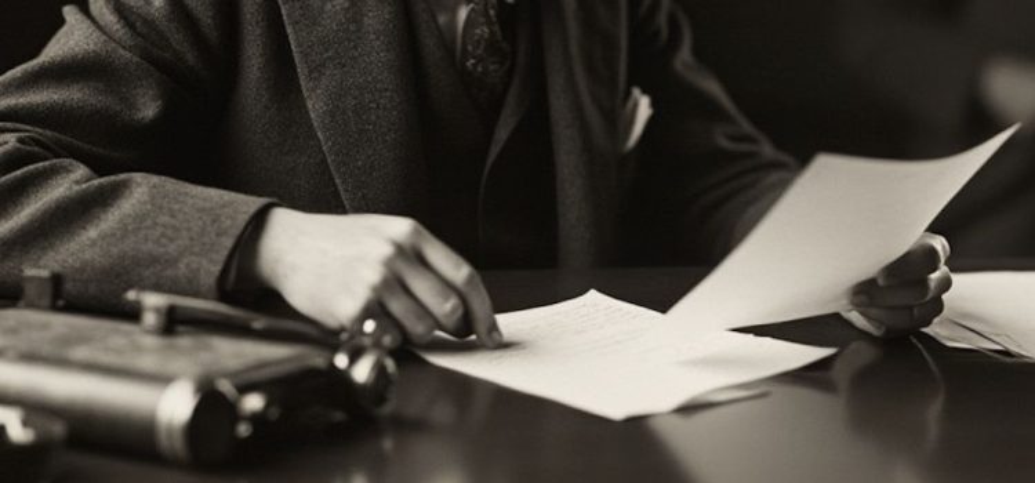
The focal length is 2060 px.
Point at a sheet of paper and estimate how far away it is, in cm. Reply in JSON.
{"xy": [617, 358], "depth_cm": 130.8}
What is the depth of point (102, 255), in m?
1.395
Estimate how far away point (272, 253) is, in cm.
135.5
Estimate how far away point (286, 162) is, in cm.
176.9
